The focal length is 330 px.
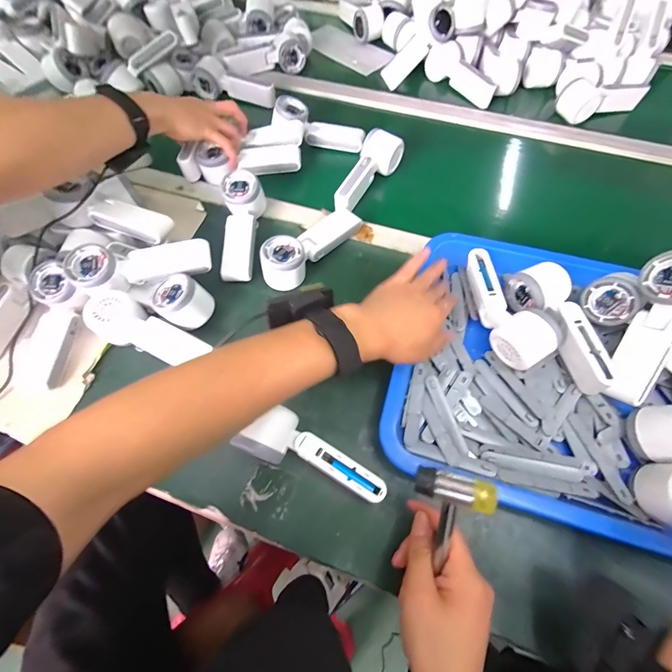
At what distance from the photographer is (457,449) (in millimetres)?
358

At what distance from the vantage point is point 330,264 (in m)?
0.489

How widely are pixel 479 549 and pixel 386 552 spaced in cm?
9.3

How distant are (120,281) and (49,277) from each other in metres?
0.099

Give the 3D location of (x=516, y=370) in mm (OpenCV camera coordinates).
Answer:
(216, 41, 397)

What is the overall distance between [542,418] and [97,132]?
610 mm

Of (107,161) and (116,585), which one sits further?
(116,585)

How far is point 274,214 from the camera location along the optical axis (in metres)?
0.546

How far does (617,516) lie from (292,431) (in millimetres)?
332

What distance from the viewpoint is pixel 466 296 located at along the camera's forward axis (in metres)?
0.453

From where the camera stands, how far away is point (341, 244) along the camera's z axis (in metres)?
0.502

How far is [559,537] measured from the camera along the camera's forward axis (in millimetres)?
336

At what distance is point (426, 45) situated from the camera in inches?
26.62

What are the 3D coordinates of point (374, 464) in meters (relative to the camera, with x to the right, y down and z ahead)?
(0.043, 0.144, 0.371)

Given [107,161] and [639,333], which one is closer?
[639,333]

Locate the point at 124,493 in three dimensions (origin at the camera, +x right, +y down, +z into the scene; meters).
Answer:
(-0.139, 0.104, 0.218)

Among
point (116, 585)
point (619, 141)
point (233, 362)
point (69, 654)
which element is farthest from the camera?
point (619, 141)

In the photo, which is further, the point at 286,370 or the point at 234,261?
the point at 234,261

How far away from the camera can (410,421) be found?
1.250ft

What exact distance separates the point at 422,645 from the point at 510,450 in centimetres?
19.8

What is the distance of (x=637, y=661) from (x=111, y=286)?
1.998 ft

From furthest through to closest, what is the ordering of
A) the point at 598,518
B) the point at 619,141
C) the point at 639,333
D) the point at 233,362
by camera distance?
the point at 619,141, the point at 639,333, the point at 598,518, the point at 233,362

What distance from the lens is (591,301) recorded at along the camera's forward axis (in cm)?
41.1
